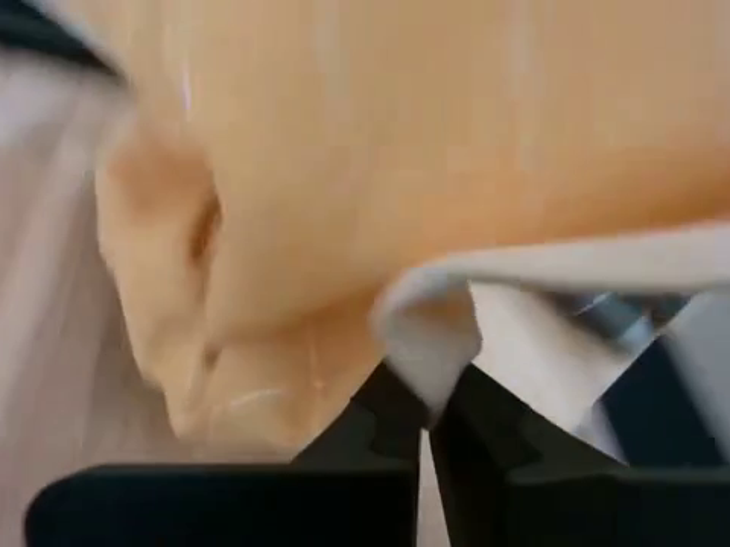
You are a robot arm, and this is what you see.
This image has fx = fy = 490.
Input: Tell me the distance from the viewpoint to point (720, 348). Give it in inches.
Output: Approx. 8 in.
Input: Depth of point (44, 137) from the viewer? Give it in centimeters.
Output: Approx. 30 cm.
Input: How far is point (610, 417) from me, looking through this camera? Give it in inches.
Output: Approx. 10 in.
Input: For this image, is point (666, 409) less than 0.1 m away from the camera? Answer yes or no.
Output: No.
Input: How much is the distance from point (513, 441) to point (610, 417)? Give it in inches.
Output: Approx. 9 in.
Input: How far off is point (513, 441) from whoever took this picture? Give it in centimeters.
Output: Approx. 6 cm.
